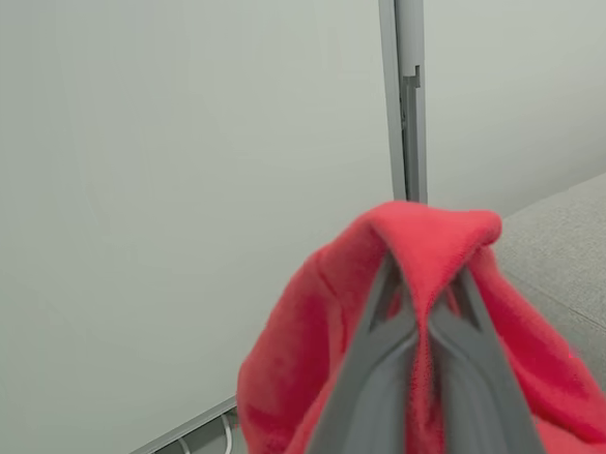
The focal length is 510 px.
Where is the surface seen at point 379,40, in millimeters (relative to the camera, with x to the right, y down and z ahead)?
(106, -265, 711)

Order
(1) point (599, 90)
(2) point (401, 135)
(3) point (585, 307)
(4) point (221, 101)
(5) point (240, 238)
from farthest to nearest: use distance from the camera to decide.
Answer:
(1) point (599, 90), (2) point (401, 135), (5) point (240, 238), (4) point (221, 101), (3) point (585, 307)

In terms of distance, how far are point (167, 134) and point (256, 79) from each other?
12.4 cm

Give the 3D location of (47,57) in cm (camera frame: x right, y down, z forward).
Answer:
(-24.1, -16.5, 55.6)

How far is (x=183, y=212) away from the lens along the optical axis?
67.3cm

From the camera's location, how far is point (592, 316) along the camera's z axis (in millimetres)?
434

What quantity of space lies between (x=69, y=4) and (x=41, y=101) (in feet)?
0.323

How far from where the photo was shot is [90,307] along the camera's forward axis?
2.177 ft

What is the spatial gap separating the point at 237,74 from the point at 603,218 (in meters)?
0.470

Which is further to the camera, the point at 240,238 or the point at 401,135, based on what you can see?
the point at 401,135

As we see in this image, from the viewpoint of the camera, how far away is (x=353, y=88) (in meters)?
0.719

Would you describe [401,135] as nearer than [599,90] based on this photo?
Yes

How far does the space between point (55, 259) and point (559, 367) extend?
2.002 feet

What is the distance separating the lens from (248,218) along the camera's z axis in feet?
2.348

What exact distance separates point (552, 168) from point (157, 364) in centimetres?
81.9

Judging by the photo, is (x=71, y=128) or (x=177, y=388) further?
(x=177, y=388)

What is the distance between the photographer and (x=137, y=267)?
67.2 centimetres

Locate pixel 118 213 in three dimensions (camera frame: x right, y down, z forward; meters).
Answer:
(-0.202, -0.016, 0.640)

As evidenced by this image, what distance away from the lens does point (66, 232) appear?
62.3cm

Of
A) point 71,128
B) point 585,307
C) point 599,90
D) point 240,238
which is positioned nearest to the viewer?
point 585,307

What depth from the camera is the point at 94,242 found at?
639mm

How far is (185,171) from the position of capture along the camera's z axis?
2.153 feet

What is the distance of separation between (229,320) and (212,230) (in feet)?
0.459
